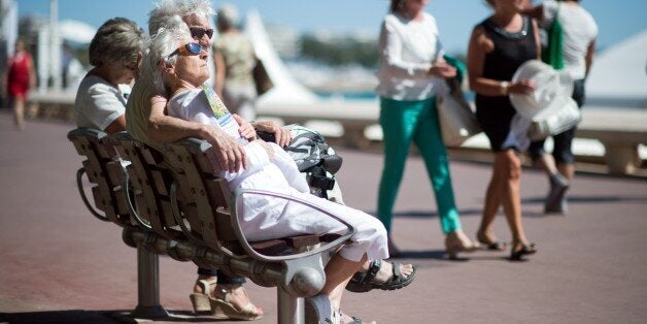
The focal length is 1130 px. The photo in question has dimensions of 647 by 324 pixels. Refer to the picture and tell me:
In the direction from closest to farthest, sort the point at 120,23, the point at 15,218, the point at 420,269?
1. the point at 120,23
2. the point at 420,269
3. the point at 15,218

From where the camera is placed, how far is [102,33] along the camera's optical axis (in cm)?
596

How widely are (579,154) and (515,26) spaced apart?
834 centimetres

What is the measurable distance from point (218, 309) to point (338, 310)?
3.64ft

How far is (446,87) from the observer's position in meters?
8.20

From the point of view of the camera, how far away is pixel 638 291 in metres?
6.68

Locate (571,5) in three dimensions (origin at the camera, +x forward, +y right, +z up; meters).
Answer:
(10.37, 2.27, 1.43)

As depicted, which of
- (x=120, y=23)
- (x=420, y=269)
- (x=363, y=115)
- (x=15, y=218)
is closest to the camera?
(x=120, y=23)

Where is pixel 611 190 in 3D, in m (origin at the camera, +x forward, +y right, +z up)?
(12.68, 3.23, -0.32)

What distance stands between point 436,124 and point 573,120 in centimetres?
112

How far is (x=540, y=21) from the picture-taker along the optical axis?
374 inches

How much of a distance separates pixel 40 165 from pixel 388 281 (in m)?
12.0

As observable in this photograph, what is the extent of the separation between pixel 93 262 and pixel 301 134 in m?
3.08

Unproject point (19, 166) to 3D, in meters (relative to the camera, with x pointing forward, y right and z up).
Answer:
(16.19, -4.36, -0.07)

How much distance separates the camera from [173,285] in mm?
6965

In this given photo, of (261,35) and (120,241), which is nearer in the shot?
(120,241)

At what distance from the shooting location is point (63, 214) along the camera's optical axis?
1058 cm

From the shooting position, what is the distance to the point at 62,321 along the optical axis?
19.3 feet

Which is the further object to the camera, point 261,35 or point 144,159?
point 261,35

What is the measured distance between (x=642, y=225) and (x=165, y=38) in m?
6.05

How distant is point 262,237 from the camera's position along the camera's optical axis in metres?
4.68

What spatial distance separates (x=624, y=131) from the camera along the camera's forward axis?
1407 centimetres

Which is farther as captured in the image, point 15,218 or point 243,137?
point 15,218
